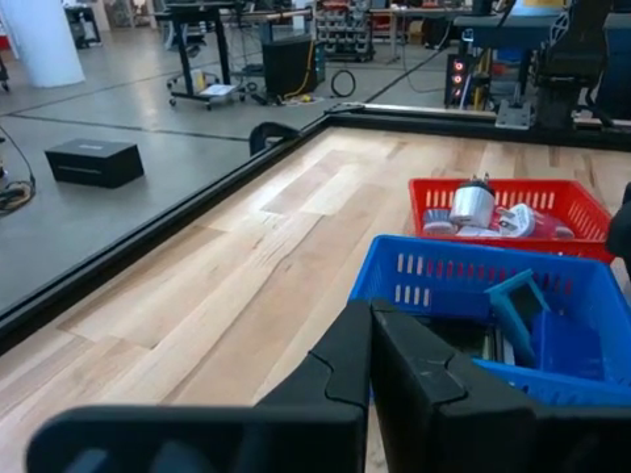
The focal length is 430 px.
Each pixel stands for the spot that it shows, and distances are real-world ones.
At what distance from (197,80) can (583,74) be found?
435.3 cm

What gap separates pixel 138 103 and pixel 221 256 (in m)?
4.730

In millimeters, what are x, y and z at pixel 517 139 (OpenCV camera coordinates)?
(312, -149, 647)

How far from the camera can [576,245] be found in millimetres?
291

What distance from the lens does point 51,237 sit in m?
2.158

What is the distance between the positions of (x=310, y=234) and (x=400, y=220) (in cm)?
9.7

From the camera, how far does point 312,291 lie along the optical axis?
13.79 inches

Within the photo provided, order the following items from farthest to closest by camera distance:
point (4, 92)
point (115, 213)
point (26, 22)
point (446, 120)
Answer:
point (4, 92) → point (26, 22) → point (115, 213) → point (446, 120)

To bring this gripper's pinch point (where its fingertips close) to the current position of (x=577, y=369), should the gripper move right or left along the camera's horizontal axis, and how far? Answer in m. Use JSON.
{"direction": "right", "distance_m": 0.131}

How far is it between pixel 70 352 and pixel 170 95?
16.008 ft

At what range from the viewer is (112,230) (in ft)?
7.148

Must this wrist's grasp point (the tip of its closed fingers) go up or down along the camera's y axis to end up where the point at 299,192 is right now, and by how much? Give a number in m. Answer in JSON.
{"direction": "up", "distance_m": 0.074}

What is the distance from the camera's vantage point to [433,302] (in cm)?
29.8

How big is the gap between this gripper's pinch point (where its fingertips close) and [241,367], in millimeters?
196

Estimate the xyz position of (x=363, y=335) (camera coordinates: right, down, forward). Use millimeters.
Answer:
(9, 19, 81)

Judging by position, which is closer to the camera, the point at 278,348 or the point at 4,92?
the point at 278,348

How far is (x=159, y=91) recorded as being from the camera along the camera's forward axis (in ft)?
16.333

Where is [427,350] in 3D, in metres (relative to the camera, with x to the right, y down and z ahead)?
(0.020, 0.020, 0.075)

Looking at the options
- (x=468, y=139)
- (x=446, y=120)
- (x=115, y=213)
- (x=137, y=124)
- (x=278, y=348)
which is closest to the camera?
(x=278, y=348)

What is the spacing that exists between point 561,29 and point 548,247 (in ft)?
1.300

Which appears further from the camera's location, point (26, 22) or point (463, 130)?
point (26, 22)

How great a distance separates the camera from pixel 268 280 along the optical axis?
1.202ft

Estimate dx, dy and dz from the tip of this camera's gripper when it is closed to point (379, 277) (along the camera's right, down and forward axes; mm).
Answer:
(31, 9, 191)

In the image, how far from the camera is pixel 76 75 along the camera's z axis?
5.057 meters

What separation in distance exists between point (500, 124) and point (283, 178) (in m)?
0.366

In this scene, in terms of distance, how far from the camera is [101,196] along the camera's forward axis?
2555 millimetres
